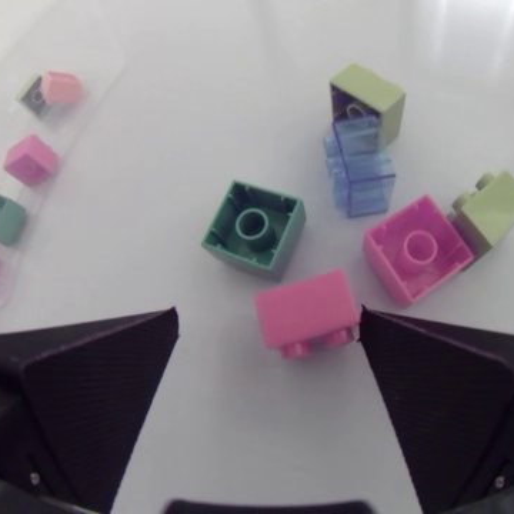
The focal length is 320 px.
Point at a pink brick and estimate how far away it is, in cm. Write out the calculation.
Position in the image: (307, 310)
Edge pixels: (260, 330), (356, 302)
Apparent size = √((356 − 260)² + (330 − 302)²) = 100 px
Real size ≈ 3.2 cm
Distance = focal length × real size / apparent size = 320 × 3.2 / 100 = 10.2 cm
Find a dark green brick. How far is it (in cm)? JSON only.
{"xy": [254, 227], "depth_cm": 13.6}
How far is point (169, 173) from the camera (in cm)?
17.4
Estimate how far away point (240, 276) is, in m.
0.143
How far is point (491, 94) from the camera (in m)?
0.152
